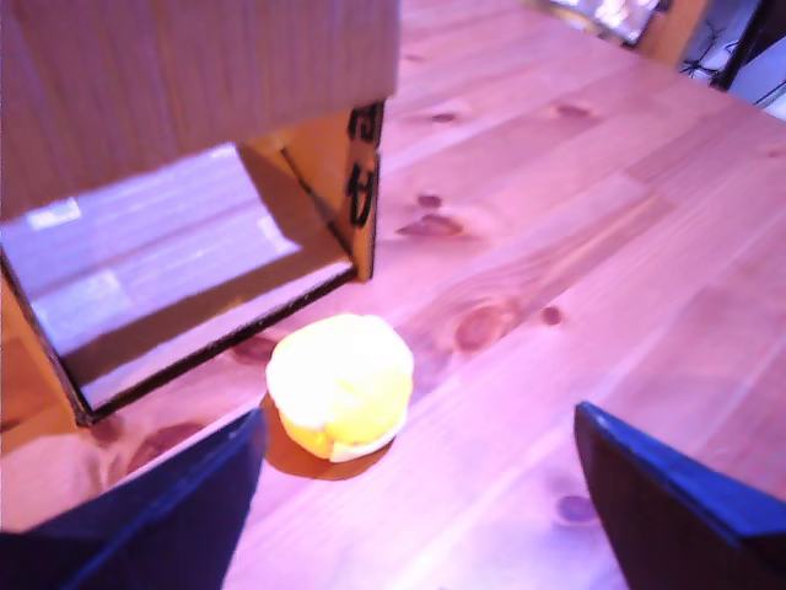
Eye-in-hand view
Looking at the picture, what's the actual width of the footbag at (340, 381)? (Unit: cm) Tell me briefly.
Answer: A gripper closing on the footbag at (340, 381) needs an opening of about 5.6 centimeters.
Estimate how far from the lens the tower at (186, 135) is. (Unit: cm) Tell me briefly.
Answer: Seen from the camera, the tower at (186, 135) lies at a depth of 17.4 centimeters.
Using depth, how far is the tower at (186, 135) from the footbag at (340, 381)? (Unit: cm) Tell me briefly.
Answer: Between the tower at (186, 135) and the footbag at (340, 381), the distance is 9.7 centimeters.
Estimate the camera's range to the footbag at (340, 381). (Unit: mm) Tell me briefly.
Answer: The footbag at (340, 381) has a depth from the camera of 203 millimeters.
